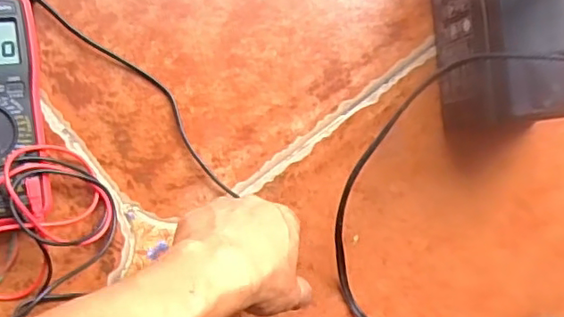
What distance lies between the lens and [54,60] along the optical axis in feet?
1.56

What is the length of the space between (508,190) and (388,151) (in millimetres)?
116

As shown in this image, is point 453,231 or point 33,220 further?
point 453,231

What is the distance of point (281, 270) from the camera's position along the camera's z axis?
358 millimetres

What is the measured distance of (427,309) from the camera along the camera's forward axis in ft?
1.77

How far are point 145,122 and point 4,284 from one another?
184mm

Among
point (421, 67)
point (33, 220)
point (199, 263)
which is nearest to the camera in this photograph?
point (199, 263)

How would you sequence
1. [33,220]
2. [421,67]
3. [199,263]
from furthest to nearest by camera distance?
[421,67]
[33,220]
[199,263]

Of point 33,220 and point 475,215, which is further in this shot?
point 475,215

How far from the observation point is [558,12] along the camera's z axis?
463 mm

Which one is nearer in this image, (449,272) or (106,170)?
(106,170)

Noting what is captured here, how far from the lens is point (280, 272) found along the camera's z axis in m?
0.36

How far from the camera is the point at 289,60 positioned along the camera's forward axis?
51.6 cm

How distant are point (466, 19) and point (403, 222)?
0.17 meters

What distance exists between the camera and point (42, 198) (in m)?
0.43

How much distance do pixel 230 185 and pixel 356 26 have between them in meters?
0.17

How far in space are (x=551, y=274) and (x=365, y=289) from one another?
170mm

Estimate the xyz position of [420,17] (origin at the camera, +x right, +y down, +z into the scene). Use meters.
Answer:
(0.115, -0.120, 0.538)

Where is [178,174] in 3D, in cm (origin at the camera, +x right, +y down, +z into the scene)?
(-8.9, 1.3, 49.5)

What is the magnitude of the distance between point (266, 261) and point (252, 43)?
0.749 feet

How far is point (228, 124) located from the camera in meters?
0.50

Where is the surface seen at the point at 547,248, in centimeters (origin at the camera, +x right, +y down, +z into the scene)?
(23.0, 8.2, 56.4)

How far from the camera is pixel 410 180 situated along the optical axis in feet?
1.75
